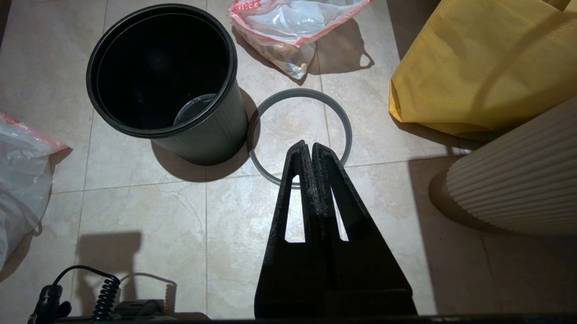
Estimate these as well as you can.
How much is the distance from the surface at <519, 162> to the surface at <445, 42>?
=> 243 millimeters.
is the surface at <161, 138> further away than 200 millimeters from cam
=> Yep.
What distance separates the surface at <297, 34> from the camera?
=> 663 millimeters.
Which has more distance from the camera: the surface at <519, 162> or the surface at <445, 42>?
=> The surface at <445, 42>.
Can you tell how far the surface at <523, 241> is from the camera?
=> 627 millimeters.
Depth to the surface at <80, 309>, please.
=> 634 millimeters.
